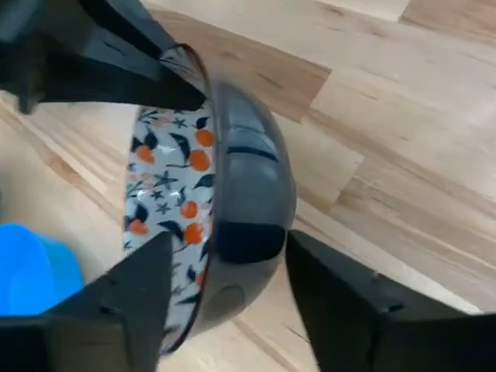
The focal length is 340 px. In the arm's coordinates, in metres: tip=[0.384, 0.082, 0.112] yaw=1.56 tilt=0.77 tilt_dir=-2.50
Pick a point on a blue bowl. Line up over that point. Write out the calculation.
Blue bowl: at (20, 275)
Where the gripper would land: (234, 244)
Gap right in the image ≈ -0.272 m
Gap up in the image ≈ -0.017 m
Image right, in the arm's axes = (cos(yaw), sin(yaw)) = (cos(1.56), sin(1.56)) = (0.011, 1.000)
Image up, in the arm's axes = (-sin(yaw), cos(yaw)) = (-1.000, 0.011)
Move = gap right × image right + gap up × image up = -0.272 × (0.011, 1.000) + (-0.017) × (-1.000, 0.011) = (0.014, -0.272) m
Target = tip + move = (0.384, 0.082) + (0.014, -0.272) = (0.398, -0.190) m
Distance to move = √(0.014² + (-0.272)²) = 0.272 m
Already lined up (within 0.02 m)? 0.272 ≥ 0.02, so no
